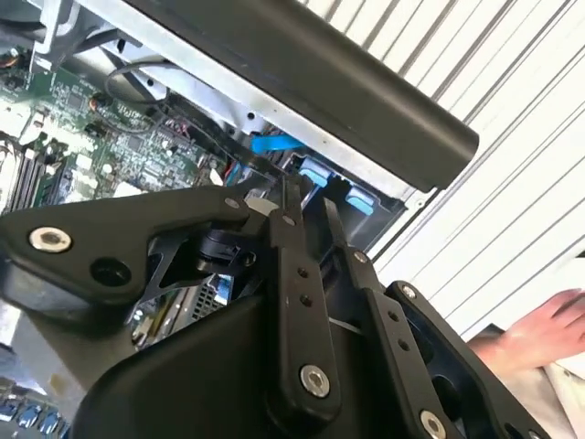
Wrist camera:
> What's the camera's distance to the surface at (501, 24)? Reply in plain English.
That's 11.4 inches.
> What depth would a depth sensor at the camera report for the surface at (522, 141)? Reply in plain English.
Roughly 13.3 inches.
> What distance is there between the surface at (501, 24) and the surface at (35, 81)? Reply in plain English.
I get 15.7 inches.
